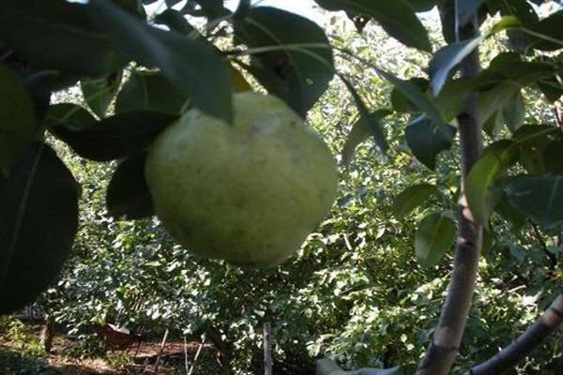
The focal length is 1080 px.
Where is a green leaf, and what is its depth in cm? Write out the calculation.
Location: (114, 134)
Endpoints: (57, 137), (176, 117)
Size in pixels = sqrt((176 - 57)^2 + (137 - 117)^2) = 121 px
Real size ≈ 5.5 cm
Depth = focal length * real size / size in pixels = 1080 * 5.5 / 121 = 49.1 cm
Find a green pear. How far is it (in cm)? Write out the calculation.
Location: (241, 182)
Endpoints: (147, 182), (337, 182)
Size in pixels = 337 - 147 = 190 px
Real size ≈ 8.0 cm
Depth = focal length * real size / size in pixels = 1080 * 8.0 / 190 = 45.5 cm
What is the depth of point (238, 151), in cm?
44.8
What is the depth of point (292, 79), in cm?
55.5
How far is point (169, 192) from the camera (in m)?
0.461
